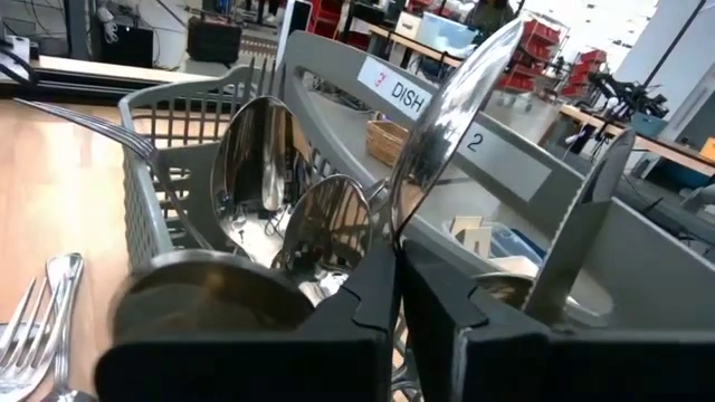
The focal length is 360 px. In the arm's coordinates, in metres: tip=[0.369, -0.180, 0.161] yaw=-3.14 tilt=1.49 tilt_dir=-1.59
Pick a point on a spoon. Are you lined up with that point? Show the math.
Spoon: at (453, 101)
Spot straight below the gripper: (391, 259)
Offset right in the picture ≈ 0.001 m
Offset up in the picture ≈ 0.007 m
Picture right, in the arm's axes = (cos(yaw), sin(yaw)) = (cos(-3.14), sin(-3.14)) = (-1.000, -0.002)
Picture up, in the arm's axes = (-sin(yaw), cos(yaw)) = (0.002, -1.000)
Move = offset right * picture right + offset up * picture up = 0.001 * (-1.000, -0.002) + 0.007 * (0.002, -1.000) = (-0.001, -0.007) m
Goal = tip + move = (0.369, -0.180) + (-0.001, -0.007) = (0.368, -0.187) m
Distance to move = sqrt((-0.001)^2 + (-0.007)^2) = 0.007 m
Lined up (within 0.02 m)? 0.007 < 0.02, so yes
